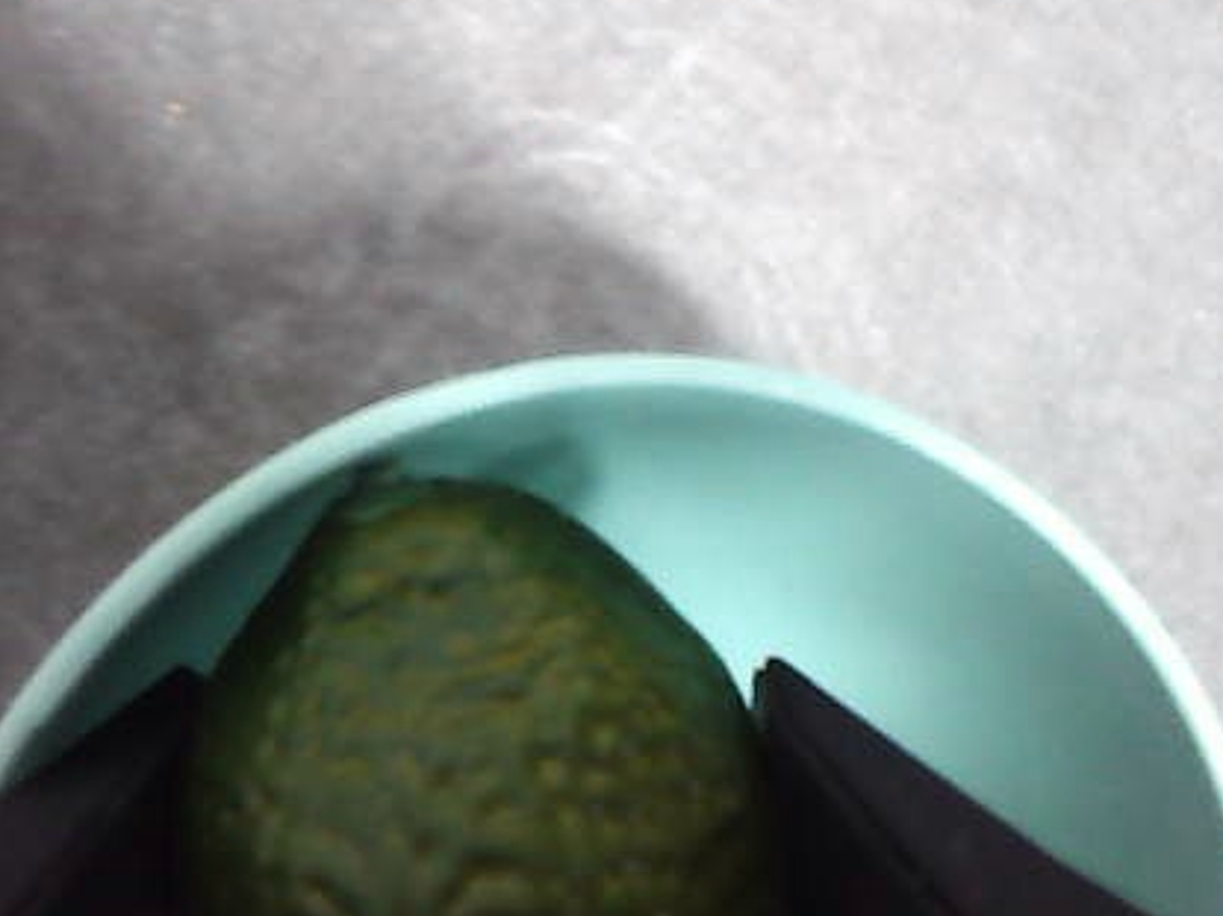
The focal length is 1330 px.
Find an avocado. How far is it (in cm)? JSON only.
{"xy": [478, 823], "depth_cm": 8.7}
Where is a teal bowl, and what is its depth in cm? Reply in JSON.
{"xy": [820, 528], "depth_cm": 14.9}
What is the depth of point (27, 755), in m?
0.11
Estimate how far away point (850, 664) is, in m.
0.16
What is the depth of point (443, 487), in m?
0.11
